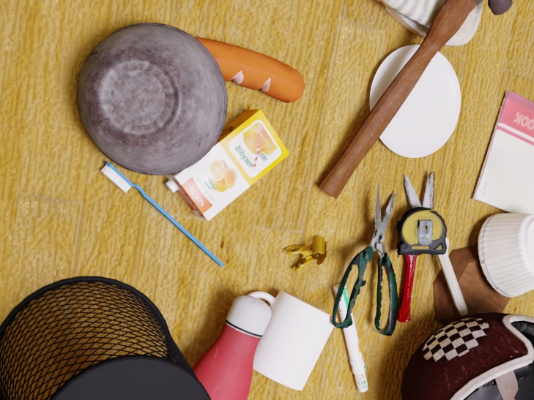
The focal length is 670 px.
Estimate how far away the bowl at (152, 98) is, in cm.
62.4
